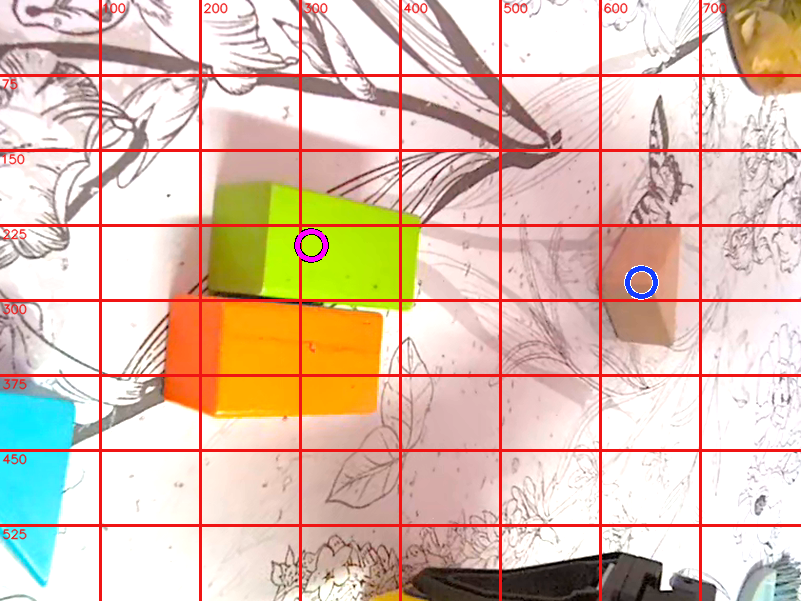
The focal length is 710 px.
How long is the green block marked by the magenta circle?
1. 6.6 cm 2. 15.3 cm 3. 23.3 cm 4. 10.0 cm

1

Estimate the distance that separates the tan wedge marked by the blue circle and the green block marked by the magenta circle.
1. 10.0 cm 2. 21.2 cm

2

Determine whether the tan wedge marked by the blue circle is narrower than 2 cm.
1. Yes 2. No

2

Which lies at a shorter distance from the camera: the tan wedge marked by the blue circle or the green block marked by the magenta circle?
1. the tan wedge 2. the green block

2

